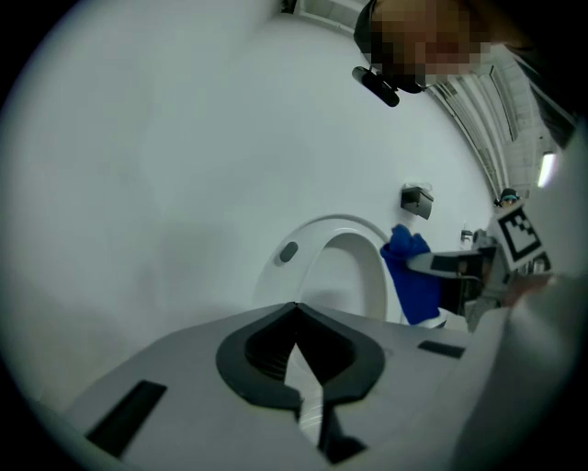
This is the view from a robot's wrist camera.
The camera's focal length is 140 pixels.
The estimated depth of the toilet seat at 316,242 from the camera is 25.6cm.
The straight-line distance between the toilet seat at 316,242 and the point at 327,158 is 42.4cm.
Relative to the camera, the point at 365,147 sits at a depth of 55.2cm.
The depth of the point at 310,233 is 25.6cm.
Comparing the point at 347,178 and the point at 397,223, the smaller distance from the camera belongs to the point at 347,178.
Of the point at 275,292 and the point at 242,126, the lower depth value goes to the point at 275,292.
In the real scene, the point at 397,223 and the point at 365,147 are separated by 41.2cm, point to point.
As far as I can tell, the point at 327,158 is 51.2cm from the camera.
